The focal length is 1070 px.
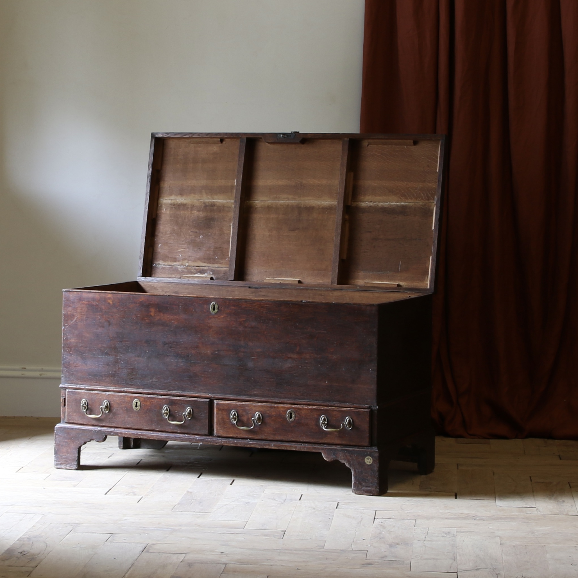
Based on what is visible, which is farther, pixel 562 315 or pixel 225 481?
pixel 562 315

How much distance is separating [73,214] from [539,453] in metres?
2.04

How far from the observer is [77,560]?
2.66 metres

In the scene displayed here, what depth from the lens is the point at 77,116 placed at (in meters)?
4.34

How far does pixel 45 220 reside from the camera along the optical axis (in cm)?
440

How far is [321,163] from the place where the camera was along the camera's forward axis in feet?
12.5

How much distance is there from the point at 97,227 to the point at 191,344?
3.84 feet

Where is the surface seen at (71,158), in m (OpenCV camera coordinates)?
(-0.89, -0.54, 4.37)

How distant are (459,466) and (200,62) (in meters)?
1.86

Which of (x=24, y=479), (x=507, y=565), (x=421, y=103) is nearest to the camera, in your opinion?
(x=507, y=565)

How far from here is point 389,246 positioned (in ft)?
12.0

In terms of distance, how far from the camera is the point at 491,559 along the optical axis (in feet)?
8.95

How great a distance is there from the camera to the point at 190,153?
3941mm

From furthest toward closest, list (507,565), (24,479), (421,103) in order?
(421,103), (24,479), (507,565)

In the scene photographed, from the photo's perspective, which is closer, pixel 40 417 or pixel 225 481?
pixel 225 481

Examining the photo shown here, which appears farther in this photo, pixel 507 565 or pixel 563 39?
pixel 563 39

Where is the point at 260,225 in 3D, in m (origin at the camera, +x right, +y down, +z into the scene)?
(-0.10, -0.23, 3.83)

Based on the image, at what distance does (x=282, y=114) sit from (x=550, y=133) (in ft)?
3.42

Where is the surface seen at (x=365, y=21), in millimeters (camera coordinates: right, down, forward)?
(298, -1032, 4097)

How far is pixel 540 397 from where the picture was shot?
13.6ft

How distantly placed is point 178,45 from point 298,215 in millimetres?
990

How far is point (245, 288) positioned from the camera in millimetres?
3740

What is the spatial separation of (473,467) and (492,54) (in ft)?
5.12
